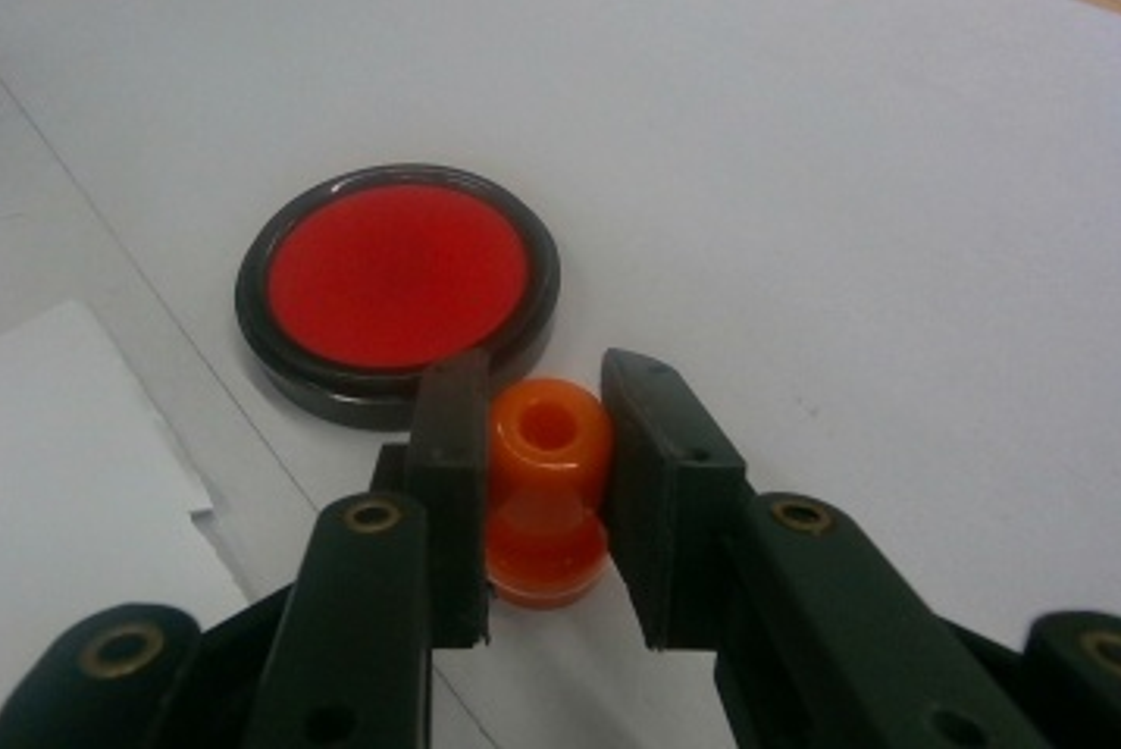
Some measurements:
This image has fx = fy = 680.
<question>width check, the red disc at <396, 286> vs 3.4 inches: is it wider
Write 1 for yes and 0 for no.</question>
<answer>0</answer>
